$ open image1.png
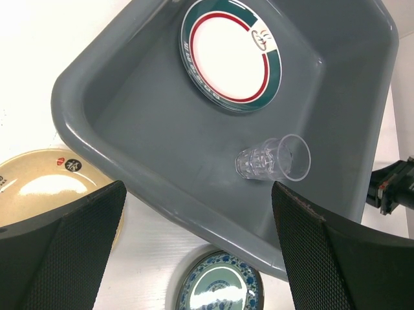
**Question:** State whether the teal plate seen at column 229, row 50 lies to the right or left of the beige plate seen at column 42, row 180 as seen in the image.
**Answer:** Right

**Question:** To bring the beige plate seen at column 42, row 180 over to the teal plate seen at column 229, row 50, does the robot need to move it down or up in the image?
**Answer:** Up

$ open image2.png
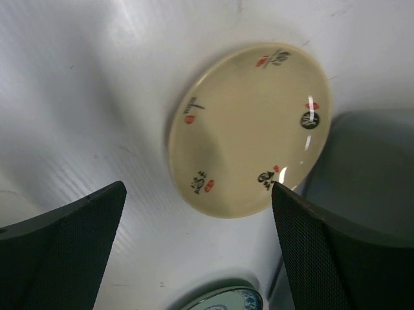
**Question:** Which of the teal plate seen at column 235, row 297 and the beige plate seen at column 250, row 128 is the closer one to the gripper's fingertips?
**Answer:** The beige plate

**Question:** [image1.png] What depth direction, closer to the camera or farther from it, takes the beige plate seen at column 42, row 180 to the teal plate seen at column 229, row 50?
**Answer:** Farther

